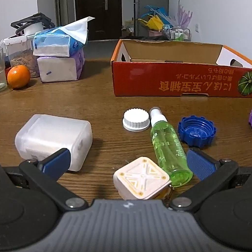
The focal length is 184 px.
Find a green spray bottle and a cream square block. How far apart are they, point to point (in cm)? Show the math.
Green spray bottle: at (168, 149), depth ≈ 19.2 cm
Cream square block: at (142, 178), depth ≈ 15.7 cm
Gap across the image ≈ 3.6 cm
Depth gap = 19.2 - 15.7 = 3.5 cm
Straight-line distance = √(gap across the image² + depth gap²) = √(3.6² + 3.5²) = 5.0 cm
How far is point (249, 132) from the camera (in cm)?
25.1
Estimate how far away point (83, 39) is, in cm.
42.7
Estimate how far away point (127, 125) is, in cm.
26.7
